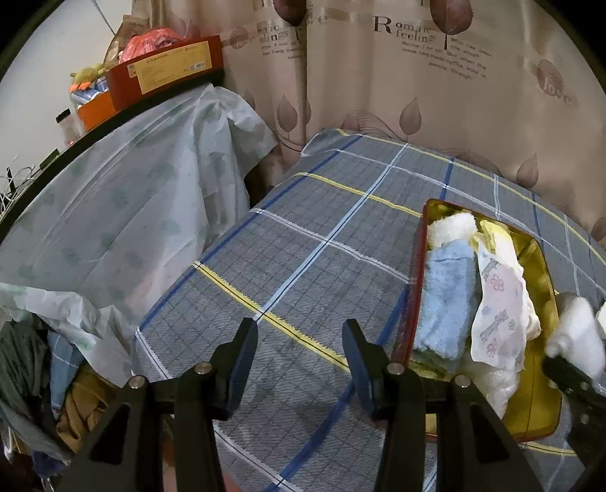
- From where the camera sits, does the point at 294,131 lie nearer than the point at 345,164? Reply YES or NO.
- NO.
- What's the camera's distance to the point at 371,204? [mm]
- 298 millimeters.
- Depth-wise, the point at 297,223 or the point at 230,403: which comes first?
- The point at 230,403.
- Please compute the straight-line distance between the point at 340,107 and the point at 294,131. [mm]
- 121 millimeters.
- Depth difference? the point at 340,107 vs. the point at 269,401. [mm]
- 278 millimeters.
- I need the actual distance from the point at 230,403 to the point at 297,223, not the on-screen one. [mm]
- 239 millimeters.
